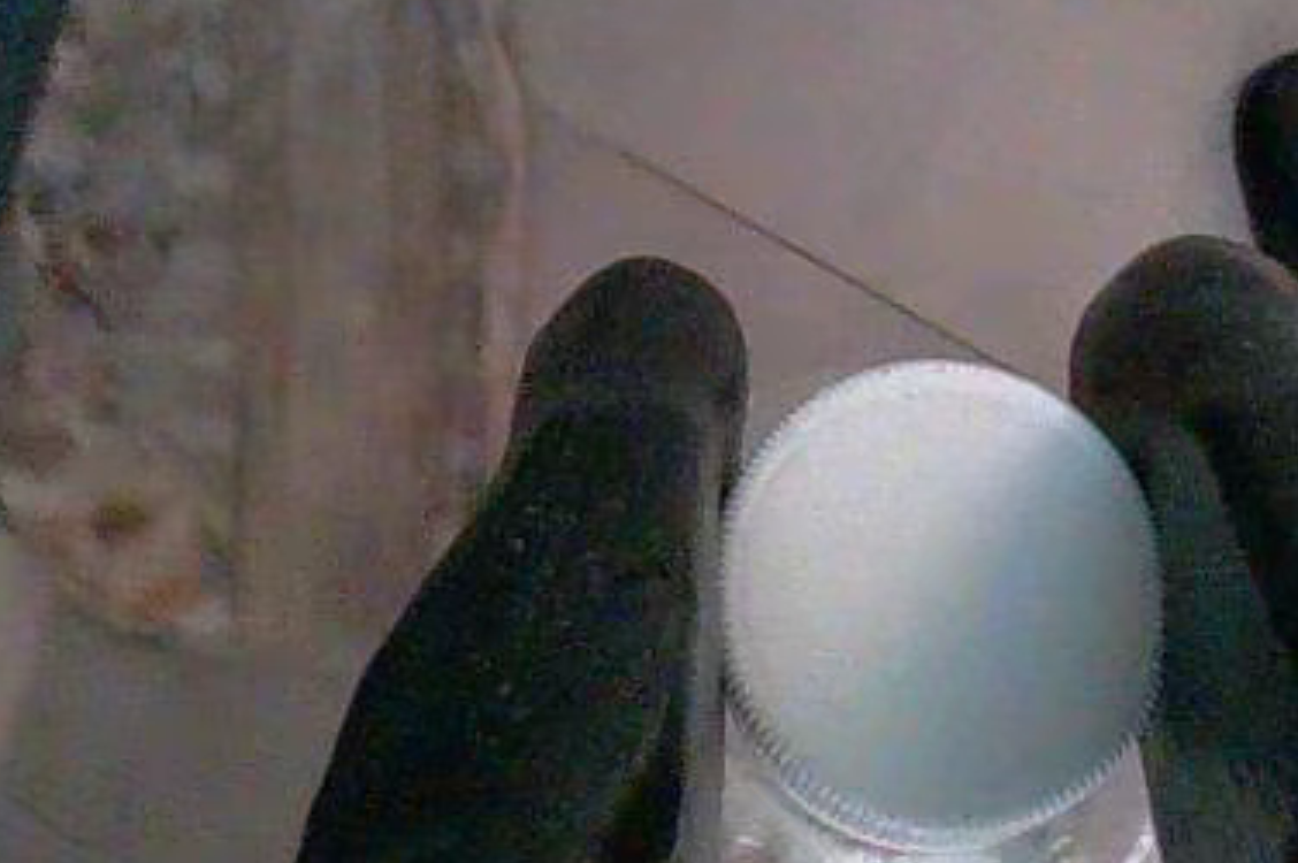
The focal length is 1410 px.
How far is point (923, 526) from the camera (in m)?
0.08
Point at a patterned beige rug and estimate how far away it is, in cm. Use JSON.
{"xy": [243, 357], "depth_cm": 72.8}
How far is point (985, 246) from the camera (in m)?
0.63
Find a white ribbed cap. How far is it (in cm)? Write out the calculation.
Position in the image: (940, 581)
Opposite edges: (940, 364), (940, 844)
Size in the image = 844 - 364 = 480 px
Physical size: about 2.7 cm
Depth = focal length * physical size / size in the image = 1410 * 2.7 / 480 = 7.9 cm
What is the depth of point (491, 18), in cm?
65.1
